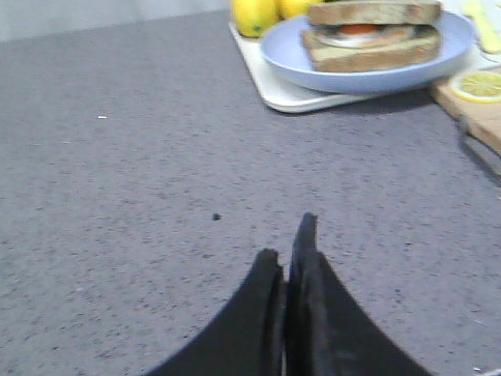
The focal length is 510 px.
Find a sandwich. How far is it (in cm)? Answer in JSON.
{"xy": [358, 34], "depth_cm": 52.3}
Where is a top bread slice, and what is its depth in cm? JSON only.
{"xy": [422, 12], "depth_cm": 50.6}
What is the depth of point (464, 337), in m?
0.280
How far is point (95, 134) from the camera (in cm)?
49.4
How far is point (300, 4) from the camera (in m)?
0.641
